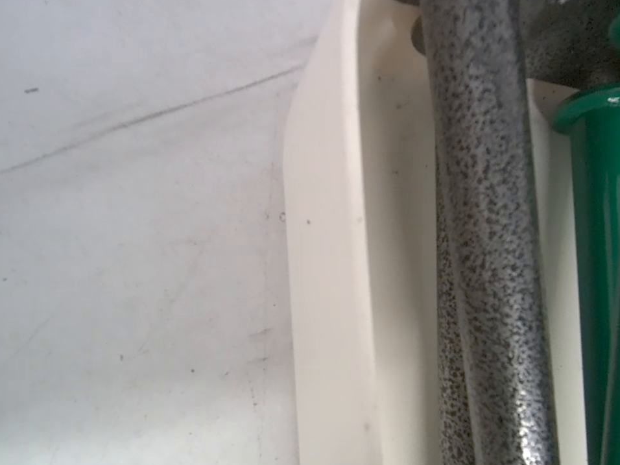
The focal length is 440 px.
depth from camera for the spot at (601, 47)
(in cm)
I'd say 11.9 cm.
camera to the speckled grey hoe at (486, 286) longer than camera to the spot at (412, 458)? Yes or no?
No
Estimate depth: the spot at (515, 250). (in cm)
It's about 9.5 cm away.
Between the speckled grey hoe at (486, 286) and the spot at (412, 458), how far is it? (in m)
Approximately 0.079 m.
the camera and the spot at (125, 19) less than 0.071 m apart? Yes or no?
No
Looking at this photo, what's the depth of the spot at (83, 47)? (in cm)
The spot at (83, 47) sits about 12.9 cm away.
